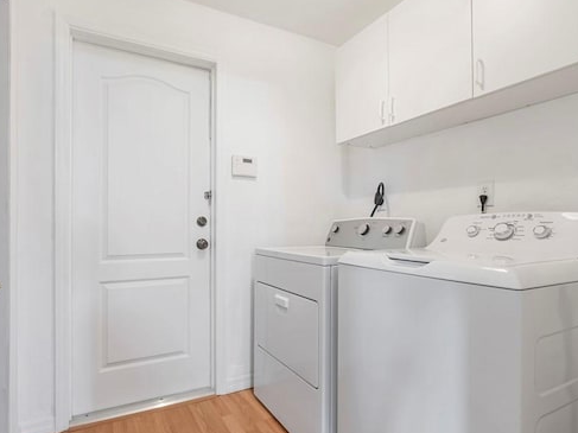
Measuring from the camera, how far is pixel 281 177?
2229 mm

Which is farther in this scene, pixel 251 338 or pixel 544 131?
pixel 251 338

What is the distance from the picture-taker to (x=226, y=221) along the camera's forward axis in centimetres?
202

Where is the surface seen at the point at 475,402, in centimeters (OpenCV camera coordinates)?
(44, 44, 81)

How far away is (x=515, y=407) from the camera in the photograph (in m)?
0.73

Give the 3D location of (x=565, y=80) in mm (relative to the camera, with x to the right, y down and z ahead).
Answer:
(955, -472, 1186)

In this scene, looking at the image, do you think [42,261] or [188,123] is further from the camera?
[188,123]

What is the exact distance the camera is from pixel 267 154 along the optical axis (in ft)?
7.15

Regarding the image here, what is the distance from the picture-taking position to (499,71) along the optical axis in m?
1.24

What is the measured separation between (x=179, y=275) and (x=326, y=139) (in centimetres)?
134

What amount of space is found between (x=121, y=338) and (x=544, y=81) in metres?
2.21

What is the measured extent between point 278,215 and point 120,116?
1062mm

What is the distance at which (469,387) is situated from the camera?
0.82m

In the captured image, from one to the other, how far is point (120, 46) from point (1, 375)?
1.64m

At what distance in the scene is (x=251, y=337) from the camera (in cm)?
209

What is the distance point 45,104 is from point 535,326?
2.05m

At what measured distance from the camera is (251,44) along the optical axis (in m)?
2.15

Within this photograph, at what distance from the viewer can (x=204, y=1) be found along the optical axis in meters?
1.97

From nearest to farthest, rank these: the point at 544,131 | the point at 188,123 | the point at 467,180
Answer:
the point at 544,131, the point at 467,180, the point at 188,123

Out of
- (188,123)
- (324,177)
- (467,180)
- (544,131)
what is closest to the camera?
(544,131)

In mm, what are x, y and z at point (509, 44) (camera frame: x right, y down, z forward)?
(771, -602, 1201)

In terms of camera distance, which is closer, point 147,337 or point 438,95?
point 438,95

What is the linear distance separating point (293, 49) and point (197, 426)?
2314 mm
